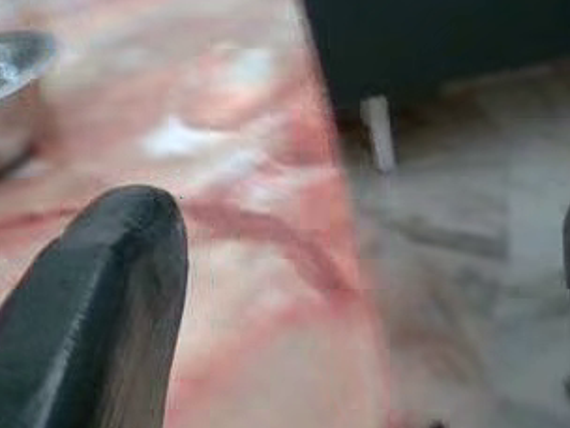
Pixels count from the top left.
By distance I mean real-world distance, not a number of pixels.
**Question:** Compute the norm of the vector from the spot at (57, 141) to the spot at (282, 228).
**Answer:** 15.3 centimeters

**Question:** What's the z-distance of the spot at (370, 363) from the camera?
**Answer:** 17.9 centimeters

**Question:** What's the distance between the spot at (370, 363) and the spot at (302, 89)?
**Answer:** 18.2 centimeters

